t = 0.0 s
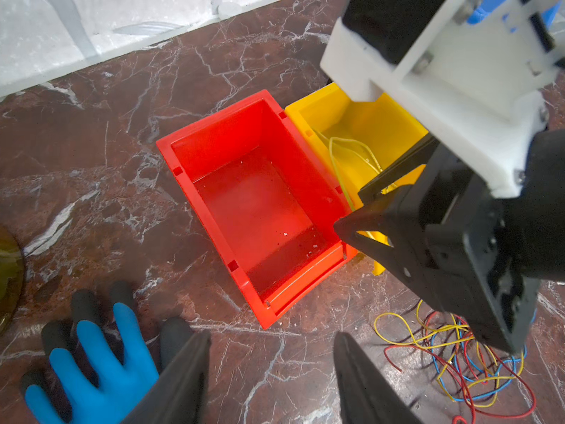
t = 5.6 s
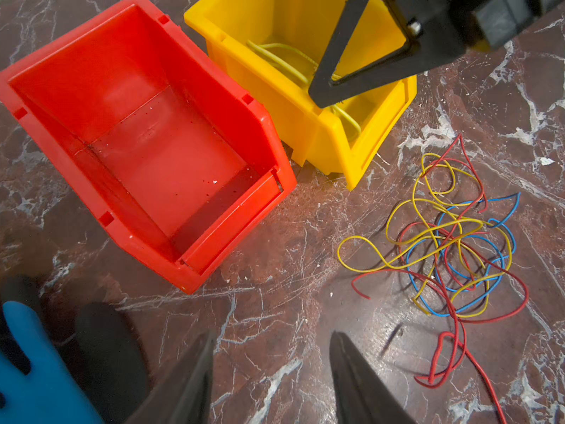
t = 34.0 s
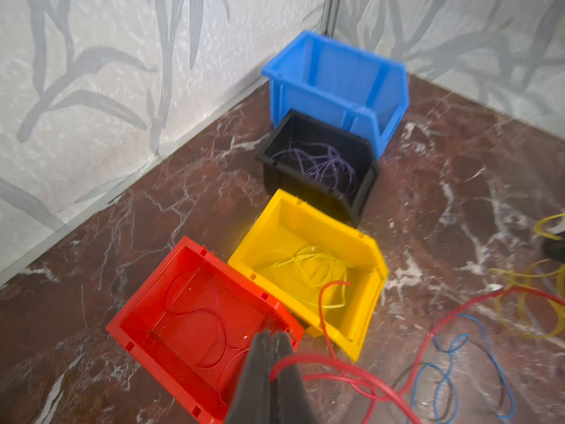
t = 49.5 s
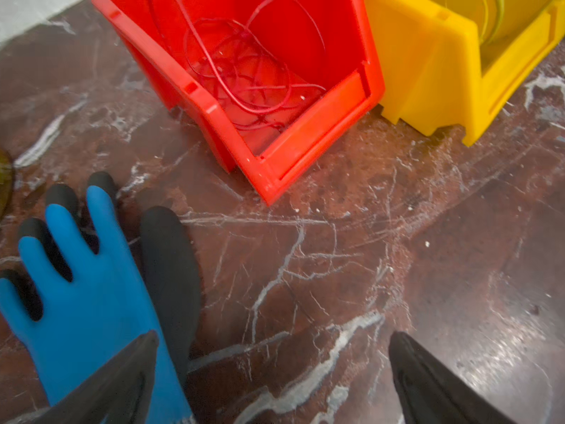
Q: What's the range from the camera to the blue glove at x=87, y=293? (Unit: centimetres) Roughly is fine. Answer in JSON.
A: {"value_cm": 14}
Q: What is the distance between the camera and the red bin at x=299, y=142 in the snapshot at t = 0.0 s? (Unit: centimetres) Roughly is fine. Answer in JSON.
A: {"value_cm": 23}
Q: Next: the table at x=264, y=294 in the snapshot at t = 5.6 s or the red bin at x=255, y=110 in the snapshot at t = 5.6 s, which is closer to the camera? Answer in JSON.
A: {"value": "red bin"}
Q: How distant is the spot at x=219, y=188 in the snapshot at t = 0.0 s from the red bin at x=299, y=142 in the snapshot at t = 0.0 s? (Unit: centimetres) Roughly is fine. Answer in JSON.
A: {"value_cm": 11}
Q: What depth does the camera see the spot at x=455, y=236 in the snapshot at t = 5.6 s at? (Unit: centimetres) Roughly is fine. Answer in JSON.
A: {"value_cm": 24}
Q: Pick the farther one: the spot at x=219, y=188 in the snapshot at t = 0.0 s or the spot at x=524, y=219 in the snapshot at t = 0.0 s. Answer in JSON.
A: {"value": "spot at x=219, y=188 in the snapshot at t = 0.0 s"}
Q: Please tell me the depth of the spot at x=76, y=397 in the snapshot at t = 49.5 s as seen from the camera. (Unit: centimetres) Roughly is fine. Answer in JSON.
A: {"value_cm": 6}
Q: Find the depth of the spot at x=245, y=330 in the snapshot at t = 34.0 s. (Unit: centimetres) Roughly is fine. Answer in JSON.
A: {"value_cm": 31}
